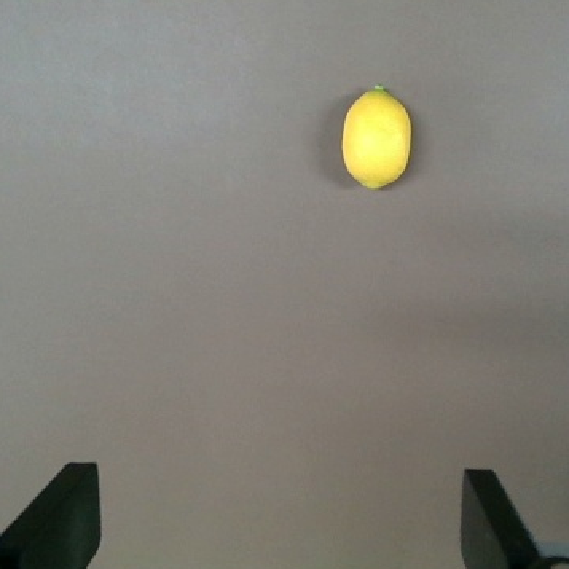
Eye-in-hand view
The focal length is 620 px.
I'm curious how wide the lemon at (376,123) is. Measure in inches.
Close to 2.4in.
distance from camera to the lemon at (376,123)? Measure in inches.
21.4in, roughly.
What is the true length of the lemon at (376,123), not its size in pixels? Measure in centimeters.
I'd guess 9.2cm.
